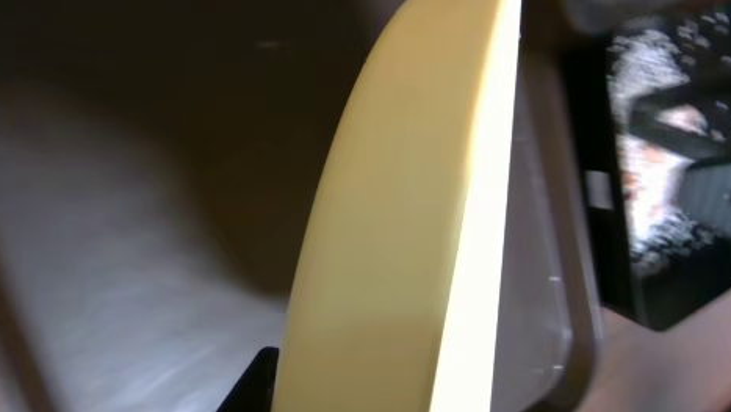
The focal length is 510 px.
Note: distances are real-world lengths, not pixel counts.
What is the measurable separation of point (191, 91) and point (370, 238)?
167 millimetres

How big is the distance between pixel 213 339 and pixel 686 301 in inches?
11.70

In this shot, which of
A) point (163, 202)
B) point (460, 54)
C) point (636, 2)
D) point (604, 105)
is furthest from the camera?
point (636, 2)

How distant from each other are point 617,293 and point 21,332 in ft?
1.021

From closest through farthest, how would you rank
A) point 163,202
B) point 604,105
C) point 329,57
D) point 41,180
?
point 41,180
point 163,202
point 329,57
point 604,105

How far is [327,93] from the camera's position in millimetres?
237

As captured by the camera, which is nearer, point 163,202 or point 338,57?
point 163,202

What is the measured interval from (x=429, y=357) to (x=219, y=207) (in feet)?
0.570

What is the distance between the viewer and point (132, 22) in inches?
7.50

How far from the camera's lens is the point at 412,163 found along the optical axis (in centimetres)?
6.5

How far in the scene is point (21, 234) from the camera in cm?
17.8

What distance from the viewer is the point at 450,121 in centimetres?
6.5

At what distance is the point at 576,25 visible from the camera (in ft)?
1.041

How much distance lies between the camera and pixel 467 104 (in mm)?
65

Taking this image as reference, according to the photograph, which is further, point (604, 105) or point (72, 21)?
point (604, 105)

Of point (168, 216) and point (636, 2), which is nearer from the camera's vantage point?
point (168, 216)

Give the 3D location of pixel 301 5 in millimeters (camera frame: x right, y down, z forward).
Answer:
(-29, -91, 226)

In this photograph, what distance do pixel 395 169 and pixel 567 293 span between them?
294 mm

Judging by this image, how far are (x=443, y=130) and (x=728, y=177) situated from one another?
0.131m

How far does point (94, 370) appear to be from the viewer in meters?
0.195

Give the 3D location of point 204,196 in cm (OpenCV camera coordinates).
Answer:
(-6.9, -0.4, 21.2)

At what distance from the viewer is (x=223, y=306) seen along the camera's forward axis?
220mm

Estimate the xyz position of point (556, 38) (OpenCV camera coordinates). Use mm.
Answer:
(112, -99, 309)
